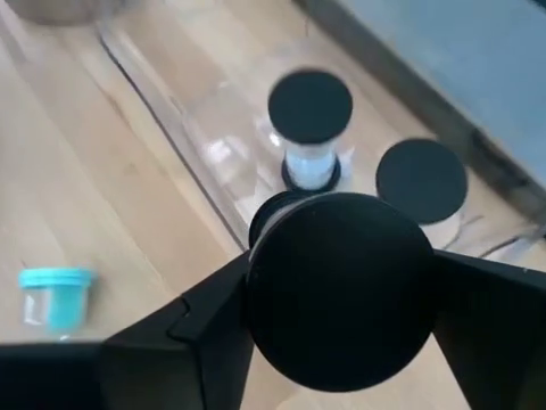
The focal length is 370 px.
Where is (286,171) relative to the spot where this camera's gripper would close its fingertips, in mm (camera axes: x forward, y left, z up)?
(177, 10, 44)

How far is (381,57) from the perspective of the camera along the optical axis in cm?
31.5

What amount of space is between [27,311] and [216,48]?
0.853ft

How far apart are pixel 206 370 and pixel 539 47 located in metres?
1.360

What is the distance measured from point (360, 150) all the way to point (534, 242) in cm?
15.0

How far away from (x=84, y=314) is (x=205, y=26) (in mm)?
265

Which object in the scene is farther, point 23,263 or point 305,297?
point 23,263

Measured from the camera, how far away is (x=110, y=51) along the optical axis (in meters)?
0.350

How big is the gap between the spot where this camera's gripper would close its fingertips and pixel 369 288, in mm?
26

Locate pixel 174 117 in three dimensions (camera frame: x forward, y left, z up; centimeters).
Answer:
(32.3, 8.3, 7.4)

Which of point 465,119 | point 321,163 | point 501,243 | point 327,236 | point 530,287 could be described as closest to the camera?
point 530,287

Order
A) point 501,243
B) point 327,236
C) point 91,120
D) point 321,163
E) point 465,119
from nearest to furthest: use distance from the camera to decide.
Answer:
point 327,236 → point 321,163 → point 501,243 → point 465,119 → point 91,120

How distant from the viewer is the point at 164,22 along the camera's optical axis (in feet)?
1.166

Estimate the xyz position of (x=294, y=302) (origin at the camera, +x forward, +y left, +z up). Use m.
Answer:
(0.082, -0.005, -0.022)

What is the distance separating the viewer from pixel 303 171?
251mm

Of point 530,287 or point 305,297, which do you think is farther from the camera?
point 305,297

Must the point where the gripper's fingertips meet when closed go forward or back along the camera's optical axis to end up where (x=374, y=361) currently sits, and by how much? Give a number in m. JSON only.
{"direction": "back", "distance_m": 0.025}

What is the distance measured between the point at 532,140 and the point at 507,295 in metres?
0.276

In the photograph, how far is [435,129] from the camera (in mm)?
296

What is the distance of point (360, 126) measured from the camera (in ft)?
0.999

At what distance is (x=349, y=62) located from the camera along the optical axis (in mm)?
325

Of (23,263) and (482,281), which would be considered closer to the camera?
(482,281)

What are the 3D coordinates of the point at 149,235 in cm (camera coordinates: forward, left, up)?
(29.4, 9.4, -2.3)

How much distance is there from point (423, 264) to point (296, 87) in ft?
0.473

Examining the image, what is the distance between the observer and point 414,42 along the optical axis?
1.031 ft

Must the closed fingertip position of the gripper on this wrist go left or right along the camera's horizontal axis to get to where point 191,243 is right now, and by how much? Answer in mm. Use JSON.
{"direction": "left", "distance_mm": 82}

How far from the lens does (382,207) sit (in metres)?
0.082
